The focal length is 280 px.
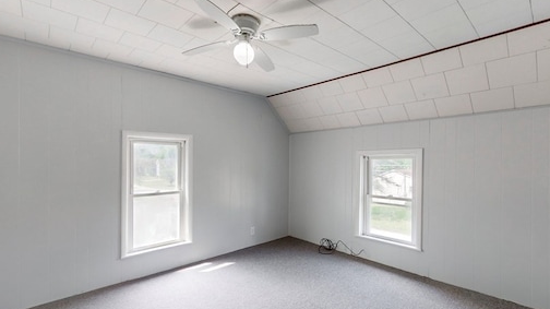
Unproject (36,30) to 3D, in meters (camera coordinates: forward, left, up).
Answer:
(2.23, 1.97, 1.02)

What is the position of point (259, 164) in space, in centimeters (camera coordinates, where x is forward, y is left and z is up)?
(447, 27, -17)

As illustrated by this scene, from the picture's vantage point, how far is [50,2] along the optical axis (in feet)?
6.09

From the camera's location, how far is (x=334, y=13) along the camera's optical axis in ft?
6.64

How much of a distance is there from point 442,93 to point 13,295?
459 cm

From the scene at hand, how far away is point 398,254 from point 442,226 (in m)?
0.65

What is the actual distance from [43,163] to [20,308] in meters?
1.33

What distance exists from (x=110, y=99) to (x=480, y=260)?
432 centimetres

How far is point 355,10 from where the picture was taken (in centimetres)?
198

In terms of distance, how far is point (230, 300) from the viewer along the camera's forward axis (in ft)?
8.79

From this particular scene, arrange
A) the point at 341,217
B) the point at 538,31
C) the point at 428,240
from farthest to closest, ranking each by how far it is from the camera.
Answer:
the point at 341,217 → the point at 428,240 → the point at 538,31

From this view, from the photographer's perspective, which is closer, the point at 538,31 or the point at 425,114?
the point at 538,31

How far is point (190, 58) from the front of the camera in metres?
2.84

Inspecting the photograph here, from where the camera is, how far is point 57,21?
2.10m

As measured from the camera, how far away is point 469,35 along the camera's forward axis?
2351 millimetres

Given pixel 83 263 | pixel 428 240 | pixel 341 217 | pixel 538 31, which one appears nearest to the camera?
pixel 538 31

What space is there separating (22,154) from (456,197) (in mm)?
4431

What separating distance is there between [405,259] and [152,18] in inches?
148

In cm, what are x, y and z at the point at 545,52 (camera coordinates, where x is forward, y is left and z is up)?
(236, -215, 81)

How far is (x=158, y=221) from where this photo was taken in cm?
338

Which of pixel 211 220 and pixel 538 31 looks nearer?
pixel 538 31

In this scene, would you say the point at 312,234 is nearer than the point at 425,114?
No

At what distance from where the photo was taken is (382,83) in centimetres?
328
